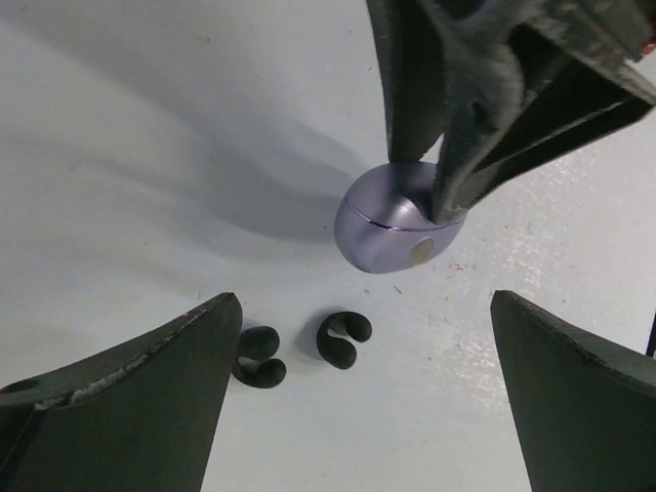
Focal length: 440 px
Could you work out the distance between pixel x=314, y=438 and pixel x=151, y=124?
A: 6.0 inches
B: 11.0 inches
C: 20.1 inches
D: 36.7 inches
=> A
Could you work out the distance between pixel x=532, y=165 and pixel x=504, y=257?
A: 3.0 inches
B: 1.3 inches
C: 4.5 inches
D: 2.0 inches
=> C
Could you work out the distance between pixel x=134, y=39 and pixel x=578, y=121?
A: 23.3 inches
B: 6.3 inches
C: 12.2 inches
=> B
Say the depth of pixel x=532, y=165.
A: 3.6 inches
B: 2.3 inches
C: 5.6 inches
D: 8.8 inches
=> C
